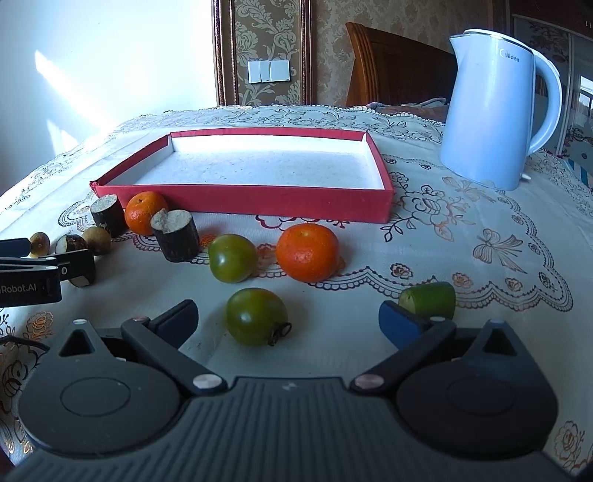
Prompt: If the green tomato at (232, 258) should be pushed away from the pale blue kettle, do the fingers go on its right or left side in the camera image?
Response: right

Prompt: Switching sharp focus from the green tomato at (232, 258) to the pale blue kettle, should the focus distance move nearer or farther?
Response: farther

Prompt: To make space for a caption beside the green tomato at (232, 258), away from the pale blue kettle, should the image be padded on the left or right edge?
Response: left

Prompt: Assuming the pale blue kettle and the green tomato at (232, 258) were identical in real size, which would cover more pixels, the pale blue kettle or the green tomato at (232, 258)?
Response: the green tomato

